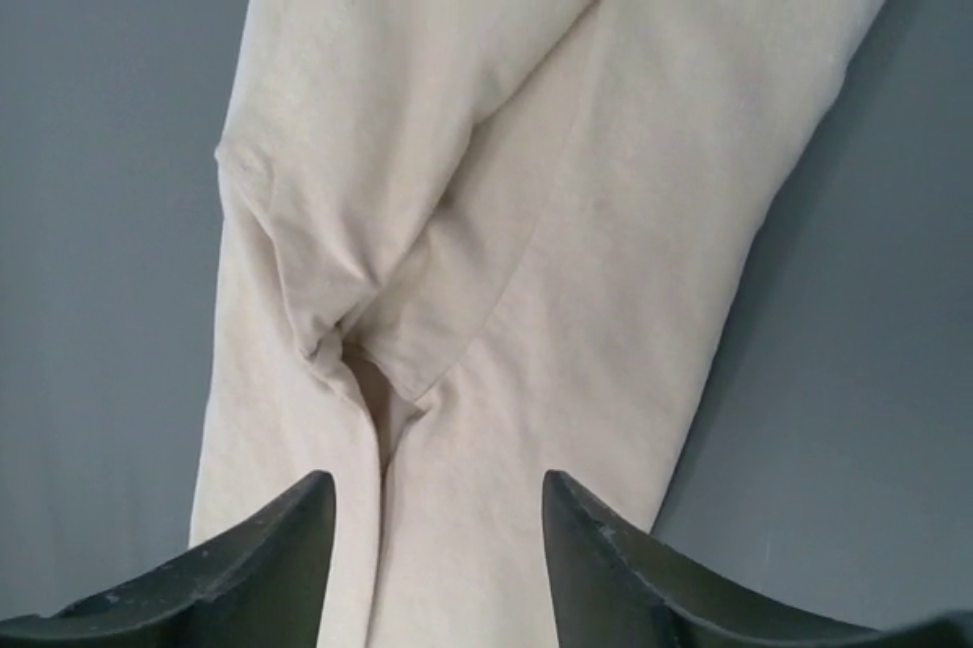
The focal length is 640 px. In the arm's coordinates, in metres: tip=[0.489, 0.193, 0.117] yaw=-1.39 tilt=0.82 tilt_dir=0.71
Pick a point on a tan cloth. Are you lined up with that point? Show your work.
Tan cloth: pixel (497, 203)
Going straight down, the gripper lands at: (560, 410)
Offset right in the picture ≈ -0.025 m
Offset up in the picture ≈ 0.073 m
Picture right, in the arm's axes = (cos(yaw), sin(yaw)) = (cos(-1.39), sin(-1.39)) = (0.180, -0.984)
Picture up, in the arm's axes = (-sin(yaw), cos(yaw)) = (0.984, 0.180)
Move = offset right × picture right + offset up × picture up = -0.025 × (0.180, -0.984) + 0.073 × (0.984, 0.180) = (0.067, 0.038) m
Goal = tip + move = (0.489, 0.193) + (0.067, 0.038) = (0.556, 0.231) m
Distance to move = √(0.067² + 0.038²) = 0.077 m
Lined up (within 0.02 m)? 0.077 ≥ 0.02, so no
